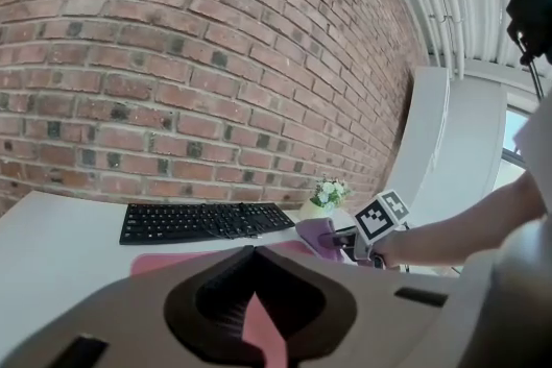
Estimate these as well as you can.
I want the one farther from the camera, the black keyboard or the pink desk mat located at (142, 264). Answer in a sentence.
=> For the black keyboard versus the pink desk mat located at (142, 264), the deeper object is the black keyboard.
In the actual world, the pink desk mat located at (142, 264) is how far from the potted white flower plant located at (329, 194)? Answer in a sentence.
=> The Euclidean distance from the pink desk mat located at (142, 264) to the potted white flower plant located at (329, 194) measures 49.4 cm.
